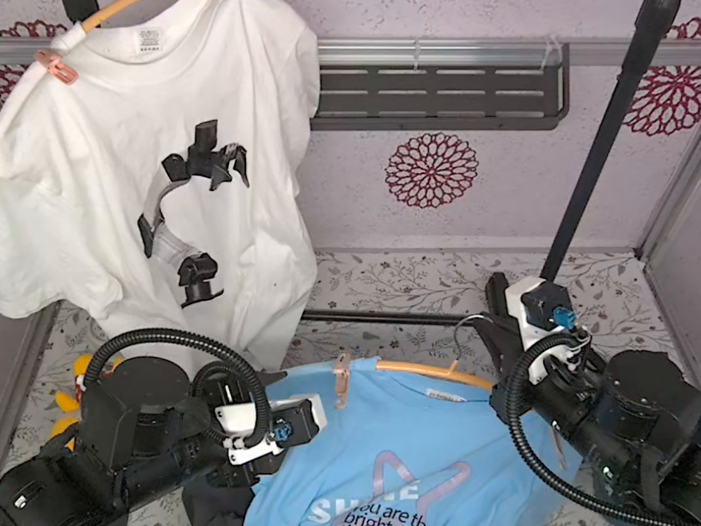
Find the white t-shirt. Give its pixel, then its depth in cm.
(68, 174), 65.6 cm
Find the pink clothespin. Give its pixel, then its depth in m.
(65, 71), 0.581 m
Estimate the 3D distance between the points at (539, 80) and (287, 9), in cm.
43.2
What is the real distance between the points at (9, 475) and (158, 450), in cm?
10.3
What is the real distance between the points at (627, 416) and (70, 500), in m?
0.413
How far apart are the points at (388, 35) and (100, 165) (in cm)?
50.6
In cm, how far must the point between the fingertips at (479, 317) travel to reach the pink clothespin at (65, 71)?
46.8
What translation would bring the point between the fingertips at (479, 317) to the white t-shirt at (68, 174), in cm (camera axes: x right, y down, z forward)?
-43.1, -15.0, 0.5
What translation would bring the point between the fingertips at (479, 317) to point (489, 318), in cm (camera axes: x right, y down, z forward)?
0.4, 0.2, -2.0
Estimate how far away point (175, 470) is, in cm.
50.4
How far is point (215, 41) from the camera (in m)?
0.709
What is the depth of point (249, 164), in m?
0.825
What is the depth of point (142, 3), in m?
0.607
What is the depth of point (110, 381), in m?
0.444
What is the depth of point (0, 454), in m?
0.986
